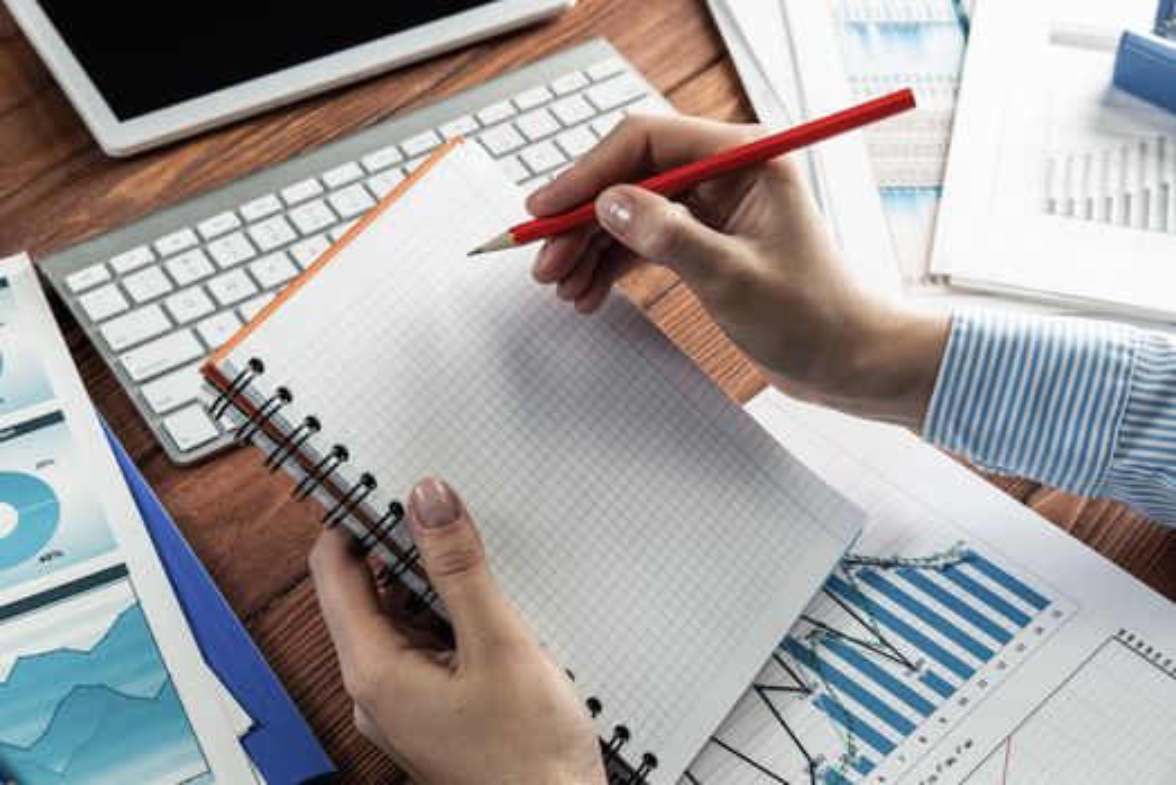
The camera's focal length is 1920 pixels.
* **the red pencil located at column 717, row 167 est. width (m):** 0.008
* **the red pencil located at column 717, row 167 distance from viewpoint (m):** 0.733
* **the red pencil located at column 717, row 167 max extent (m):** 0.179
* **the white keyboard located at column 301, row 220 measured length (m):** 0.254
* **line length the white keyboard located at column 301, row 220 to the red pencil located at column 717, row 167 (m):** 0.195
